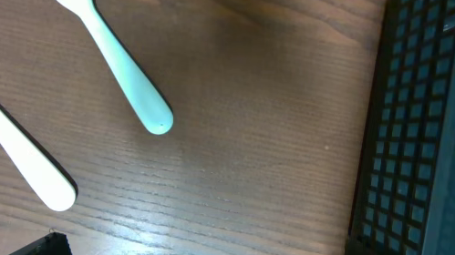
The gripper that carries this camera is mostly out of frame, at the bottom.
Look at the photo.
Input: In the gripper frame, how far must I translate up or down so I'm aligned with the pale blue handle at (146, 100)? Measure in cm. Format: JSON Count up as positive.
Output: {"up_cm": 0.6}
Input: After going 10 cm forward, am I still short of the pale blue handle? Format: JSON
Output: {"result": true}
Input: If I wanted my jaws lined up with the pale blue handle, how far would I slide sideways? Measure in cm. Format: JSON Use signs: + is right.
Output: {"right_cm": -4.2}
